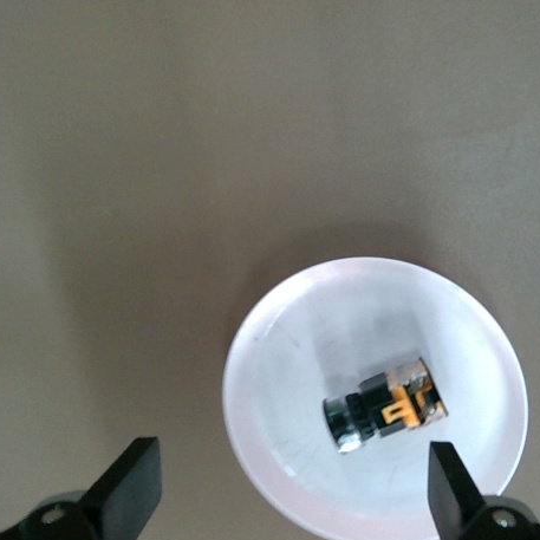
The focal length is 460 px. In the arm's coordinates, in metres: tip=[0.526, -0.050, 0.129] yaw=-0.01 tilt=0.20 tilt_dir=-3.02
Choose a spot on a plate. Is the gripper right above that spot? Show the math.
Plate: pixel (347, 319)
Spot straight below the gripper: (351, 349)
Error right in the picture ≈ -0.002 m
Error up in the picture ≈ 0.020 m
Picture right, in the arm's axes = (cos(yaw), sin(yaw)) = (cos(-0.01), sin(-0.01)) = (1.000, -0.010)
Picture up, in the arm's axes = (-sin(yaw), cos(yaw)) = (0.010, 1.000)
Move = error right · picture right + error up · picture up = -0.002 · (1.000, -0.010) + 0.020 · (0.010, 1.000) = (-0.002, 0.020) m
Goal = tip + move = (0.526, -0.050) + (-0.002, 0.020) = (0.524, -0.030) m
Distance to move = √((-0.002)² + 0.020²) = 0.02010 m
Lined up (within 0.02 m)? 0.02010 ≥ 0.02, so no
